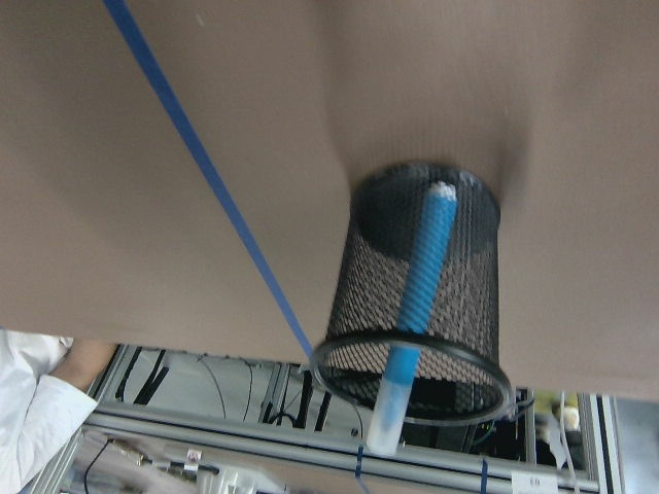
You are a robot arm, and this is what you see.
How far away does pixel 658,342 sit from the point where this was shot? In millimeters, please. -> 306 mm
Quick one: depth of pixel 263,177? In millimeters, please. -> 265 mm
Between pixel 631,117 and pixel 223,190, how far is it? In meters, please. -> 0.206 m
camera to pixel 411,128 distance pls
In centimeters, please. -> 21.8 cm
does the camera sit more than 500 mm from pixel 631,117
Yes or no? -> No
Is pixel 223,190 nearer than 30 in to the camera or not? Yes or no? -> Yes
